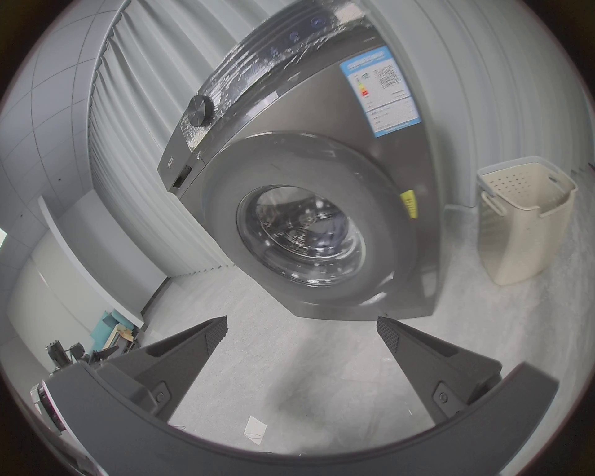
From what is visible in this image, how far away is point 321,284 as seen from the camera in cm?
46.3

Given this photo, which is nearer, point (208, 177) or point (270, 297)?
point (208, 177)

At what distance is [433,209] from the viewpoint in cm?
22.0

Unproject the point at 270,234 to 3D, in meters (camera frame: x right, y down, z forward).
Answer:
(-0.086, -0.010, 0.495)

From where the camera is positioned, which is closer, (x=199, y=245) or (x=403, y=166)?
(x=403, y=166)

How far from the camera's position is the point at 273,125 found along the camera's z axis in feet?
0.71

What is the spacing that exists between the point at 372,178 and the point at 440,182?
4.63 inches

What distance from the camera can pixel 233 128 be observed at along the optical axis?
9.05 inches

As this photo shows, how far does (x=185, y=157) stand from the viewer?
289mm

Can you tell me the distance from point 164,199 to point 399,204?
1.79 metres

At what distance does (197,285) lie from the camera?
1.86m

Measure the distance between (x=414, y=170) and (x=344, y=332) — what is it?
2.035ft

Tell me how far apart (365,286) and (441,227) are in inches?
9.67

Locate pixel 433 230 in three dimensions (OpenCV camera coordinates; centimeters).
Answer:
(25.1, -1.4, 24.3)

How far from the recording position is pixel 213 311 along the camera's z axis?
1.20 meters

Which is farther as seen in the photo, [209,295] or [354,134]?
[209,295]

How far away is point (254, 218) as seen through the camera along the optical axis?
41.9 cm

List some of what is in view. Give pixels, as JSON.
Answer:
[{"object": "small white scrap", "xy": [254, 428]}]
